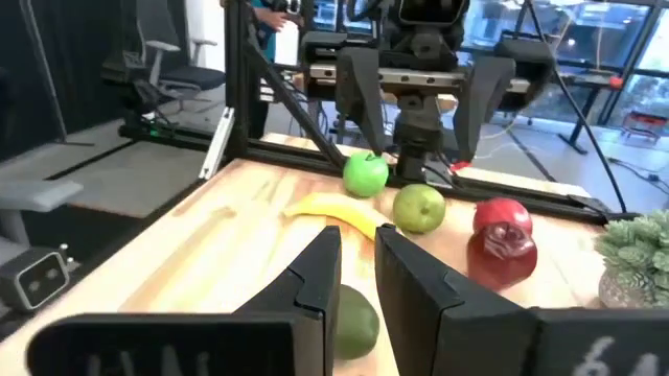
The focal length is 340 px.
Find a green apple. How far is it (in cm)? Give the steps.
Location: (366, 168)
Edges: (343, 174), (388, 174)
Size in pixels = 388 − 343 = 45 px
Physical size ≈ 8.1 cm
Depth = focal length × physical size ÷ size in pixels = 340 × 8.1 ÷ 45 = 61.2 cm
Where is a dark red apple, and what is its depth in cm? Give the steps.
Location: (500, 245)
Edges: (502, 222), (502, 288)
Size in pixels = 288 − 222 = 66 px
Physical size ≈ 7.8 cm
Depth = focal length × physical size ÷ size in pixels = 340 × 7.8 ÷ 66 = 40.2 cm
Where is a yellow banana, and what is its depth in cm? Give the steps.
Location: (336, 205)
Edges: (300, 201), (381, 224)
Size in pixels = √((381 − 300)² + (224 − 201)²) = 84 px
Physical size ≈ 13.9 cm
Depth = focal length × physical size ÷ size in pixels = 340 × 13.9 ÷ 84 = 56.3 cm
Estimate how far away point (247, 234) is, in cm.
48.9
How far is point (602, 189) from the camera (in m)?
2.967
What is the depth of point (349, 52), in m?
0.241
